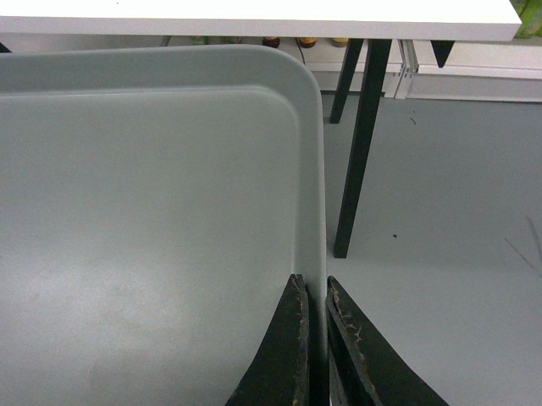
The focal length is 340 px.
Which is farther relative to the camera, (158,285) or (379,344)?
(158,285)

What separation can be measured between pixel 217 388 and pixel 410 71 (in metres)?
1.404

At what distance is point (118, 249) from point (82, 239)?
1.5 centimetres

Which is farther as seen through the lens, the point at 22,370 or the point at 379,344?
the point at 22,370

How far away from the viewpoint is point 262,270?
0.110 meters

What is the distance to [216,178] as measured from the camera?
0.129 meters

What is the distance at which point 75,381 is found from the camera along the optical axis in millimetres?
97

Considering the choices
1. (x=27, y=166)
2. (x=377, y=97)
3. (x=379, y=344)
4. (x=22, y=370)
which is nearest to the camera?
(x=379, y=344)

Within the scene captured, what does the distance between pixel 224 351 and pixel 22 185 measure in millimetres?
105

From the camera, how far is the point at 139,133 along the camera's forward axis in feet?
0.467

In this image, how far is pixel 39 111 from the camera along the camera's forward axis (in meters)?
0.153

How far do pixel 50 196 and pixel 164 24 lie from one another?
1.125 feet

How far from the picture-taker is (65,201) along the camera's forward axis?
126mm

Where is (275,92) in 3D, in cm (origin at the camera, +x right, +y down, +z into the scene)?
(-0.1, -5.1, 14.7)

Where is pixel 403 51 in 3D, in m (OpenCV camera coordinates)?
(0.481, -0.608, 1.297)

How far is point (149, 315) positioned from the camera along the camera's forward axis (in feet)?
0.343

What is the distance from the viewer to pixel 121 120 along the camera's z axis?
0.480ft

